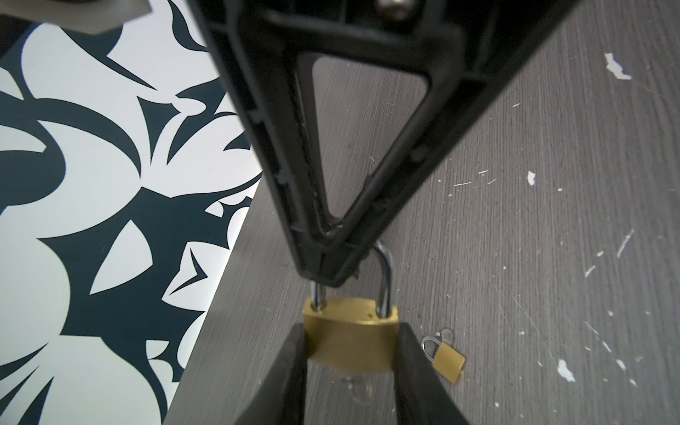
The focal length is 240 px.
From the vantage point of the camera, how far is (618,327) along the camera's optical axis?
0.150 meters

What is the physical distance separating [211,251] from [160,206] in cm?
12.6

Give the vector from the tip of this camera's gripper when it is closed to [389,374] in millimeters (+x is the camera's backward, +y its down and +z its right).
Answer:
(-126, 98, 38)

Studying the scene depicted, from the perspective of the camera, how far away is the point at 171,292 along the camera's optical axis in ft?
1.497

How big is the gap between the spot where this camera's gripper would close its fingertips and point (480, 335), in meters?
0.152

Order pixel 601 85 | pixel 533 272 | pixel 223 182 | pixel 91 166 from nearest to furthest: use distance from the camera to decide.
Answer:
pixel 533 272, pixel 601 85, pixel 91 166, pixel 223 182

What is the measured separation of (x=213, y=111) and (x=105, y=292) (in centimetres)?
36.8

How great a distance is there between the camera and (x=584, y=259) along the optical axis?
0.172 m

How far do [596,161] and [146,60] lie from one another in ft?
2.170

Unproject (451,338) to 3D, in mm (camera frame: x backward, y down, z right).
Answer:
(-203, 108, 87)

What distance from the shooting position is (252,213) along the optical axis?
506mm

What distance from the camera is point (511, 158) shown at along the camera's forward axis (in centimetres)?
23.0

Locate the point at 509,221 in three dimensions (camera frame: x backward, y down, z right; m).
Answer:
(-0.210, 0.015, 0.142)

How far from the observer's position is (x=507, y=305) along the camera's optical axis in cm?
18.8

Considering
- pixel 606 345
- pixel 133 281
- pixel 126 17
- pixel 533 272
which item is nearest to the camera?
pixel 126 17

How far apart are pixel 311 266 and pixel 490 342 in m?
0.186

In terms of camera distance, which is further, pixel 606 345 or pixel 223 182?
pixel 223 182

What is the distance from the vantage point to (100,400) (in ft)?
1.260

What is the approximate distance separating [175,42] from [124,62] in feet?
0.338

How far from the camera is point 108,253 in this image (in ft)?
1.299

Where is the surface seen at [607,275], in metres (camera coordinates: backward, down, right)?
(-0.162, 0.046, 0.176)

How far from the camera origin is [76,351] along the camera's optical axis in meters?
0.367

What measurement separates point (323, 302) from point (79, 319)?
0.515 meters

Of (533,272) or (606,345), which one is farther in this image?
(533,272)

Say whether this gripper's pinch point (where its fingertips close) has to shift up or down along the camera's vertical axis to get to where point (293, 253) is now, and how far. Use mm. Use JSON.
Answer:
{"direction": "up", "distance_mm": 37}

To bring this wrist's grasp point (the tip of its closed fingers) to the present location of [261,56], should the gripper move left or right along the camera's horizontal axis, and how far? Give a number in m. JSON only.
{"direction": "left", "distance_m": 0.018}
